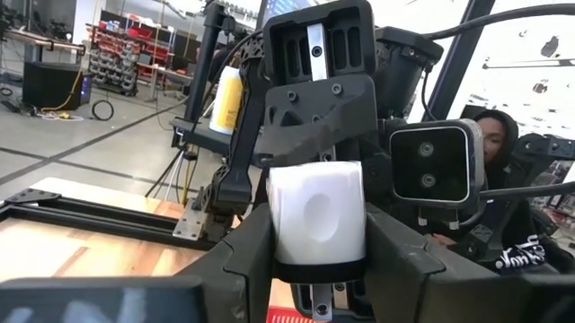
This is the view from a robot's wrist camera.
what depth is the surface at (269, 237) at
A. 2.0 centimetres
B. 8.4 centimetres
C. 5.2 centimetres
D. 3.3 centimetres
B
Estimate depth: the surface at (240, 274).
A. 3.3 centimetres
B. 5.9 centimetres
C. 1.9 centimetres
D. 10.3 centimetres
B
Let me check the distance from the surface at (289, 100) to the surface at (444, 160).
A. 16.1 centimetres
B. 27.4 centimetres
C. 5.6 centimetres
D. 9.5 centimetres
D
